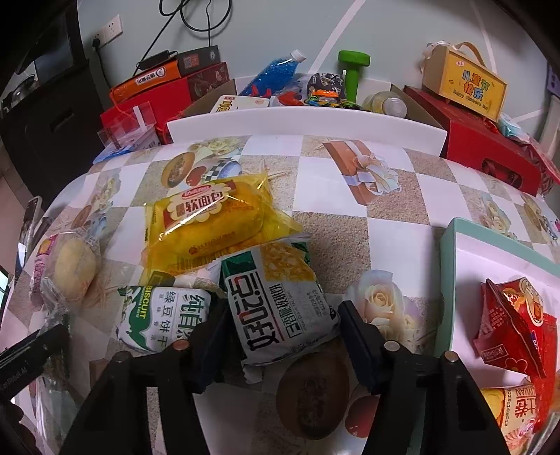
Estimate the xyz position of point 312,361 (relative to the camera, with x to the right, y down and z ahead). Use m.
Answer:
(0.016, 0.065, 0.110)

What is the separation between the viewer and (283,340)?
9.4 centimetres

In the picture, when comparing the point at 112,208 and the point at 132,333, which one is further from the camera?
the point at 112,208

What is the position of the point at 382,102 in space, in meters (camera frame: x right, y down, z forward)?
(0.164, -0.241, 0.271)

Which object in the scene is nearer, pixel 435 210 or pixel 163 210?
pixel 163 210

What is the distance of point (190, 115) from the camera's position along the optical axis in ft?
0.996

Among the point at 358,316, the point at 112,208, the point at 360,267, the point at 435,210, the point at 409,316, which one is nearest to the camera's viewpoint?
the point at 358,316

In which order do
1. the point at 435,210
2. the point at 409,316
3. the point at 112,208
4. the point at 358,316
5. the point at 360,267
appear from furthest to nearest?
the point at 112,208 → the point at 435,210 → the point at 360,267 → the point at 409,316 → the point at 358,316

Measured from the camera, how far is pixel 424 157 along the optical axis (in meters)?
0.204

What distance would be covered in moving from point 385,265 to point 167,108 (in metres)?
0.471

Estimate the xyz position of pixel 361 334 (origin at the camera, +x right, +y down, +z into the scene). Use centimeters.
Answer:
(3.3, 3.7, 8.1)

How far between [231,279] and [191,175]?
0.144 meters

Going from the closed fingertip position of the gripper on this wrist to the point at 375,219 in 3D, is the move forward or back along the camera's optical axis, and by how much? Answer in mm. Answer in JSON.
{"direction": "forward", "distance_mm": 33}

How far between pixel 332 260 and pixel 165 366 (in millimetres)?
120

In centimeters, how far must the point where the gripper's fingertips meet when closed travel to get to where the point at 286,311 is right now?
2.9

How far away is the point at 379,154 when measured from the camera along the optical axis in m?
0.202

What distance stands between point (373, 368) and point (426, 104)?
0.463 m

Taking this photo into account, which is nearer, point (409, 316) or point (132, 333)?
point (132, 333)

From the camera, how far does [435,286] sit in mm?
127

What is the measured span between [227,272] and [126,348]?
4.02 inches

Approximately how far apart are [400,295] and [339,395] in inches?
2.97

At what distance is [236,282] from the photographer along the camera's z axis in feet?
0.365

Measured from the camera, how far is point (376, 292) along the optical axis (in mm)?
130

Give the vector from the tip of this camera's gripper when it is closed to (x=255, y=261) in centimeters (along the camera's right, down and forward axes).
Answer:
(-1.7, -2.8, -1.0)

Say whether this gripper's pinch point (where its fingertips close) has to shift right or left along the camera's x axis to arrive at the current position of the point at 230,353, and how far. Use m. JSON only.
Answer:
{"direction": "left", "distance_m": 0.033}

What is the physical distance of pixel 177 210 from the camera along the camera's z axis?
0.391 feet

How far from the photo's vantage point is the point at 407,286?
0.131m
